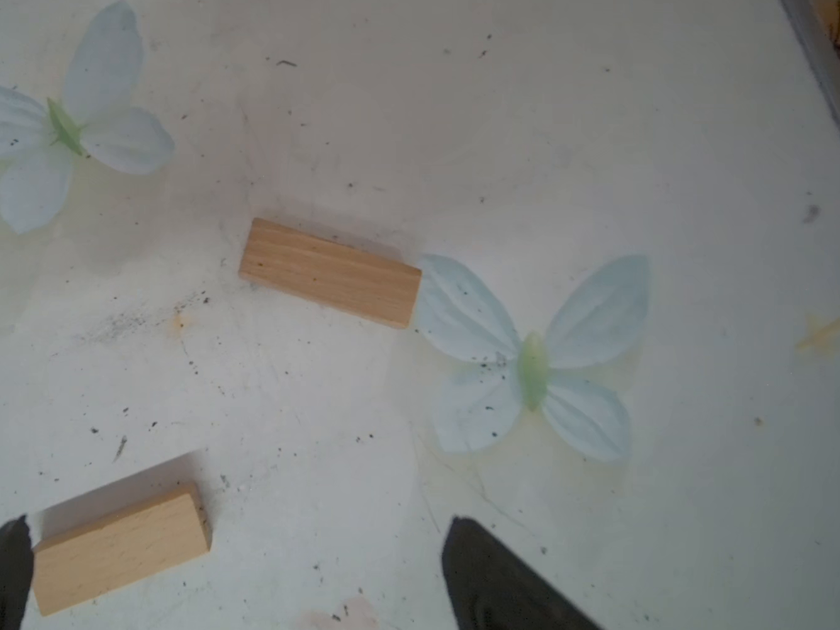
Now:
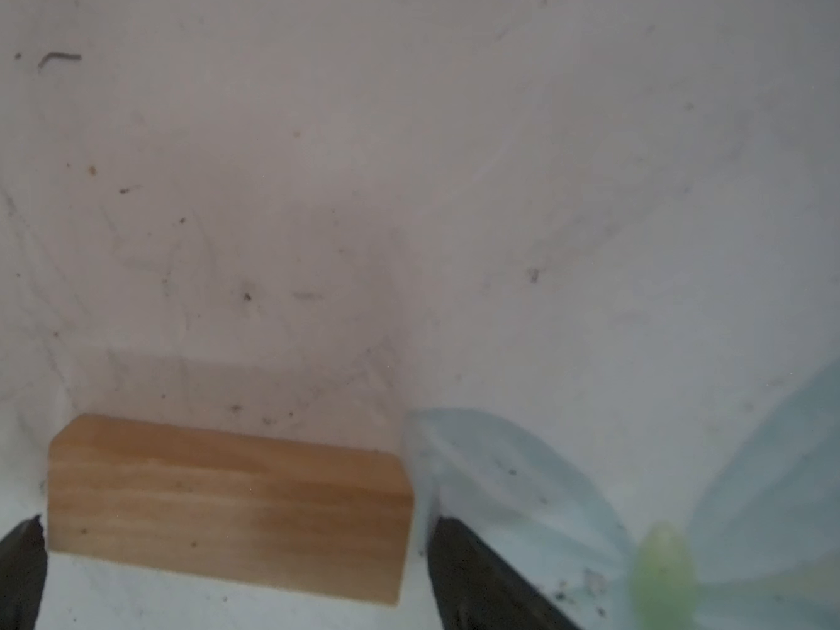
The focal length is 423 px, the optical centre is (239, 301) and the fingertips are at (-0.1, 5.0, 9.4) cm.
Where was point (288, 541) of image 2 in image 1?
[360, 284]
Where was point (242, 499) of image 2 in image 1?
[342, 259]
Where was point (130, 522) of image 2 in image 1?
[285, 263]
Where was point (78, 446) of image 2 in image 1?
[264, 224]
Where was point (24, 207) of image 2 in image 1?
[252, 121]
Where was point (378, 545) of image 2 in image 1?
[402, 293]
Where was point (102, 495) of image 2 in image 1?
[274, 247]
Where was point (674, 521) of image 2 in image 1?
[539, 331]
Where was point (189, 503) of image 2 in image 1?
[316, 257]
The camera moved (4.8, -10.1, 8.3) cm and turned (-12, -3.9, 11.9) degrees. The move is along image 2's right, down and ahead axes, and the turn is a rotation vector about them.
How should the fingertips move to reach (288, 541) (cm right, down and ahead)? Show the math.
Same point in image 1: (360, 284)
Lens distortion: small
With the camera's turn undone = (360, 284) rotated by (12, 3.9, -11.9) degrees = (381, 163)
Shift in y = 163 - 541 = -378 px
Pixels from centre = 163 - 301 = -138 px
Depth = (focal length * move down - pixels from centre * move ahead) / shift = (423 * (-10.1) - (-138) * 8.3) / (-378) = (-4272.3 - (-1145.4)) / (-378) = -3126.9 / (-378) = 8.3 cm
Right of the camera: about 1.0 cm
Down from the camera: about 4.4 cm
From the fingertips = (right, down, depth) - fingertips = (1.0, 4.4, 8.3) - (-0.1, 5.0, 9.4) = (1.1, -0.6, -1.1) cm
Between the fingers? maybe
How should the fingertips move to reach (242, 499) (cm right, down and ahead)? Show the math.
Same point in image 1: (342, 259)
Lens distortion: small
With the camera's turn undone = (342, 259) rotated by (12, 3.9, -11.9) degrees = (358, 140)
Shift in y = 140 - 499 = -359 px
Pixels from centre = 140 - 301 = -161 px
Depth = (focal length * move down - pixels from centre * move ahead) / shift = (423 * (-10.1) - (-161) * 8.3) / (-359) = (-4272.3 - (-1336.3)) / (-359) = -2936 / (-359) = 8.2 cm
Right of the camera: about 0.1 cm
Down from the camera: about 3.6 cm
From the fingertips = (right, down, depth) - fingertips = (0.1, 3.6, 8.2) - (-0.1, 5.0, 9.4) = (0.2, -1.4, -1.2) cm
Between the fingers? no
